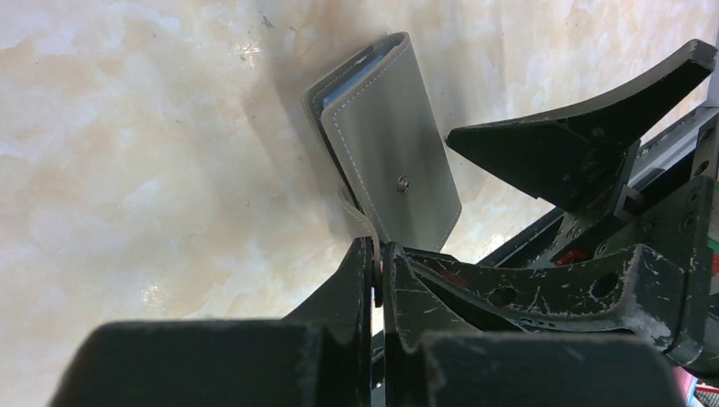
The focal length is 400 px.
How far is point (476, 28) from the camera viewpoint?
0.750ft

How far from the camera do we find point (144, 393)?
0.101 feet

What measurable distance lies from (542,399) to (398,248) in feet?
0.335

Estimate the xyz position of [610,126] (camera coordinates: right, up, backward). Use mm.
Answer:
(114, 35, -174)

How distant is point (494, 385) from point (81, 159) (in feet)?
0.498

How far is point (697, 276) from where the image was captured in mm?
90

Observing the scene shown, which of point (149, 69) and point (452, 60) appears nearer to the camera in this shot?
point (149, 69)

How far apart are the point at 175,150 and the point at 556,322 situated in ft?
0.461

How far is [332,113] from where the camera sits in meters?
0.145

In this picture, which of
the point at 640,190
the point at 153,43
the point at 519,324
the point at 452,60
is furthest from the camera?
the point at 452,60

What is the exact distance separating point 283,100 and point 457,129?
0.334 ft

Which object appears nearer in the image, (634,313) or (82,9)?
(634,313)

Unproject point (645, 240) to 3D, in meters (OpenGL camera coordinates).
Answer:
(0.090, -0.012, -0.120)

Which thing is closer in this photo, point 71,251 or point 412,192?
point 71,251

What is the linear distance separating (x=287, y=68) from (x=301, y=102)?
1.5cm

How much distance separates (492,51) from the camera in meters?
0.240

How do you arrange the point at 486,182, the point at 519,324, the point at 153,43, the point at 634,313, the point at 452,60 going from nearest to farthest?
the point at 634,313 → the point at 519,324 → the point at 153,43 → the point at 452,60 → the point at 486,182

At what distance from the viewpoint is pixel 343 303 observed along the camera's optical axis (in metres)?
0.086

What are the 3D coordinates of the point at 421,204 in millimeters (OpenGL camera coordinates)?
(31, -1, -194)

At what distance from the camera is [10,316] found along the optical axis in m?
0.136

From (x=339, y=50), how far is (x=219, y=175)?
7.8 centimetres

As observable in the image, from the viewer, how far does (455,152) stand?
24.3 centimetres

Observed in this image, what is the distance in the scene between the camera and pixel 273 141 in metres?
0.174
